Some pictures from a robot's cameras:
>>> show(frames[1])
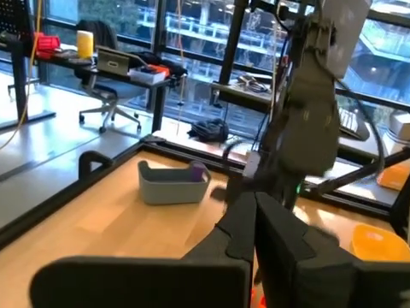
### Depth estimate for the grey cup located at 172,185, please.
57.7 centimetres

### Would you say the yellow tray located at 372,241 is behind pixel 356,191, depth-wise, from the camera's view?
no

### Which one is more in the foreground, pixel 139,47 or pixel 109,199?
pixel 109,199

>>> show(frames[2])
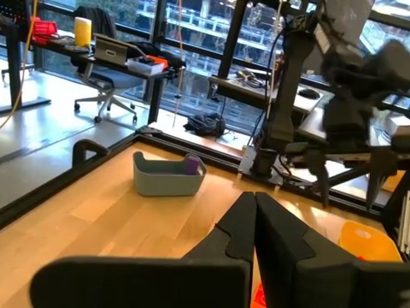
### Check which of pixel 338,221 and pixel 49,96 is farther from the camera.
pixel 49,96

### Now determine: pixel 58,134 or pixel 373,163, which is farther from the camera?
pixel 58,134

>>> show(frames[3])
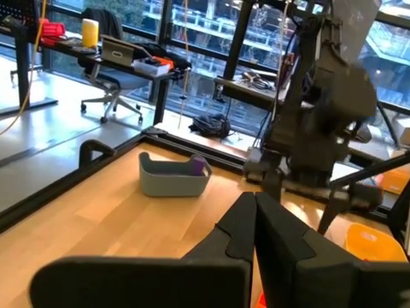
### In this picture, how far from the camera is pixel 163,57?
234.5 centimetres

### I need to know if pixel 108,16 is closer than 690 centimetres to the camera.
yes

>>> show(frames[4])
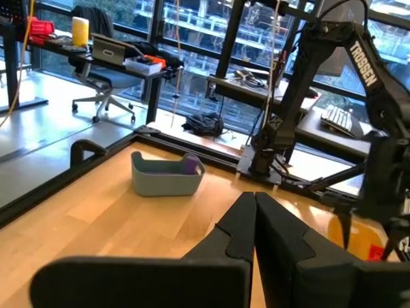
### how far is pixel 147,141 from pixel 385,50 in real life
321.7 centimetres

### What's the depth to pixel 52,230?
45.8 centimetres

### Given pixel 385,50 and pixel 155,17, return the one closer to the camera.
pixel 385,50

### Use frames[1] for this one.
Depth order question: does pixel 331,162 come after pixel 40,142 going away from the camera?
no

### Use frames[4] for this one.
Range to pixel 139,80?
328.6 centimetres

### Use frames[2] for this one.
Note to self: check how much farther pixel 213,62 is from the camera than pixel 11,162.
137.9 centimetres

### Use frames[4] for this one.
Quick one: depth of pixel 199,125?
314.9 centimetres

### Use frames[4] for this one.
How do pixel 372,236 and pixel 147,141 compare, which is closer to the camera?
pixel 372,236

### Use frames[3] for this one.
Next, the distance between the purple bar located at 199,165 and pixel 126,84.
266.2 centimetres

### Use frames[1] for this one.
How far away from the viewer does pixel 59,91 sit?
390.1 centimetres

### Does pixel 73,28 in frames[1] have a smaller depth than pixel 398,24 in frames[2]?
no

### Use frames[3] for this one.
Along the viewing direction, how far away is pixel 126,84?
304.1 centimetres

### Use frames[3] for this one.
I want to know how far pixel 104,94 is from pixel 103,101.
40.6 centimetres

